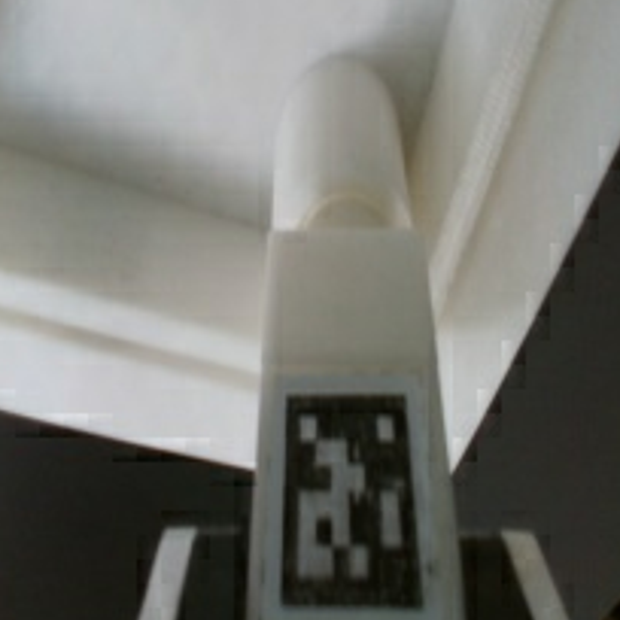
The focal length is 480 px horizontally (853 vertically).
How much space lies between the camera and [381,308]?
3.07 inches

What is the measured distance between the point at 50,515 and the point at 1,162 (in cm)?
11.1

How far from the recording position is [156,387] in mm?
130

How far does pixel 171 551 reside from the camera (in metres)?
0.08

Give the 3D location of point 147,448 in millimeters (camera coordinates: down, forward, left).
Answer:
(30, 186, 63)

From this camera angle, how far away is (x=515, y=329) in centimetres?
12.3

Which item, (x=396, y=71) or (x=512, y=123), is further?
(x=396, y=71)

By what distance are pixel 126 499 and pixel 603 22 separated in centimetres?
18.8

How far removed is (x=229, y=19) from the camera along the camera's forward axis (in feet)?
0.38

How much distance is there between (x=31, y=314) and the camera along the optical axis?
0.12 meters

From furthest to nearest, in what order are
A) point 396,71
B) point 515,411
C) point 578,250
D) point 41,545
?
point 41,545, point 515,411, point 578,250, point 396,71

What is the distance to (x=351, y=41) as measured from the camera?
0.386 feet

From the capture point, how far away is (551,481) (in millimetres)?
202

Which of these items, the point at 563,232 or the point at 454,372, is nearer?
the point at 563,232

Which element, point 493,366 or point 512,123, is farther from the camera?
point 493,366

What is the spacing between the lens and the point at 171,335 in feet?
0.40

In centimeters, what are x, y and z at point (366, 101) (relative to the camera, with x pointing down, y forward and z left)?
(-2.8, 11.5, -1.3)

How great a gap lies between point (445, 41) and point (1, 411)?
0.17 m

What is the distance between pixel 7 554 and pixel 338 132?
0.653 feet

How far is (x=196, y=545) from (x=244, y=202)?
0.07m

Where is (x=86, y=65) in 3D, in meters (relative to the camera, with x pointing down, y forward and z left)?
(-0.034, 0.119, 0.055)

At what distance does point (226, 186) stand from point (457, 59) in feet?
0.21

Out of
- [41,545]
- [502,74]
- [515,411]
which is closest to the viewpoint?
[502,74]
